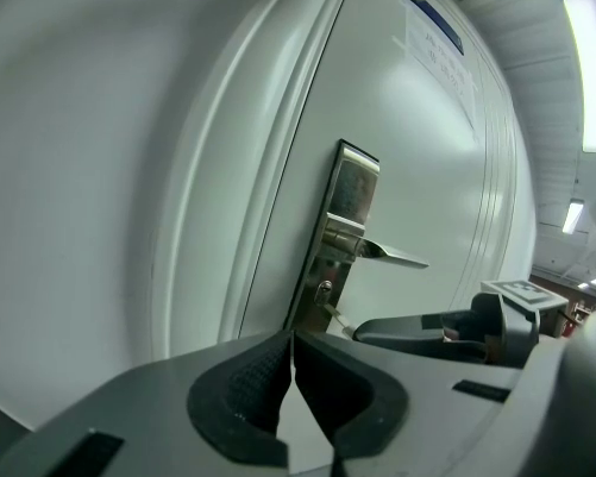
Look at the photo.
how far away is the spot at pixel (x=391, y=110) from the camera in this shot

The spot at pixel (x=391, y=110) sits about 0.240 meters away.

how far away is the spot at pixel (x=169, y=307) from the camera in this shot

The spot at pixel (x=169, y=307) sits about 0.164 meters away.

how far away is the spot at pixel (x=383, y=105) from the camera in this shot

The spot at pixel (x=383, y=105) sits about 0.233 meters away.

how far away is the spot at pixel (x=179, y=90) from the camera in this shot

The spot at pixel (x=179, y=90) sits about 0.138 meters away.

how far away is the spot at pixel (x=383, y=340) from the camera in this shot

The spot at pixel (x=383, y=340) sits about 0.123 meters away.

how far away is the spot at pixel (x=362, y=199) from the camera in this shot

The spot at pixel (x=362, y=199) sits about 0.233 meters away.

